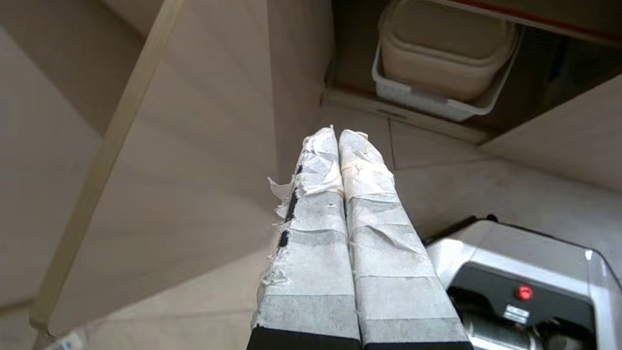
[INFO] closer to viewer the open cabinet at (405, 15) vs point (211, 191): Point (211, 191)
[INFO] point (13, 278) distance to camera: 861 millimeters
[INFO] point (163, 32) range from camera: 292 millimeters
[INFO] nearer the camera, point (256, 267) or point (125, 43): Point (125, 43)
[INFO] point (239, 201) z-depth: 643 millimeters
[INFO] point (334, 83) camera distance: 1059 millimeters
